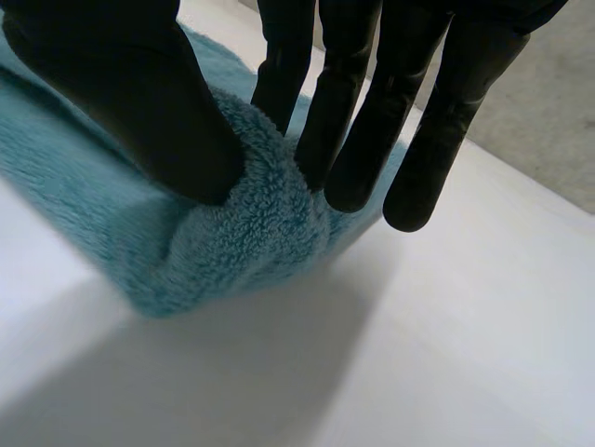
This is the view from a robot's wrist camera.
[request] Give me the range from the camera to the spot at pixel [499, 111]. Report lengths in m. A rough figure will do. Digits only.
[reply] 0.59
[request] Range to the spot at pixel [565, 43] in m? A rough figure will do. Digits only.
[reply] 0.52
[request] Using depth, how far is the spot at pixel [545, 117] from the spot at pixel [593, 253] in m? A rough figure will do. Digits only.
[reply] 0.23
[request] Which is nearest the camera out of the spot at pixel [593, 253] and the spot at pixel [518, 119]?
[reply] spot at pixel [593, 253]
[request] Along the viewing direction, how far away is the spot at pixel [545, 117] in m? A rough figure will do. Digits only.
[reply] 0.56
[request] Need depth of the spot at pixel [504, 175] from the camera. Report lengths in m. A rough figure will do. Digits only.
[reply] 0.54
[request] how far away is the spot at pixel [548, 196] from the camera in this shot
Report lengths in m. A rough figure will do. Digits only.
[reply] 0.55
